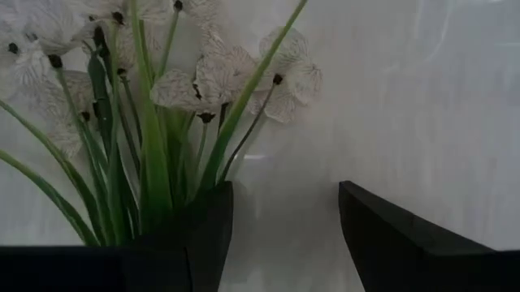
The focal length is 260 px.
> Rotating the picture 90 degrees counterclockwise, which would sit farther left, the dark bud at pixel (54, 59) or the green-leaved flower stem at pixel (239, 105)?
The dark bud
> If this image were rotated 180 degrees, which side of the dark bud would the gripper be on, right or left?
Left
> A tool is carried from the green stem at pixel (261, 113) straight over to the dark bud. Does it head left or right in the picture?
Left
> In top-left-origin pixel coordinates, is the y of the dark bud minus the y of the green stem at pixel (261, 113) positive or negative?
Negative
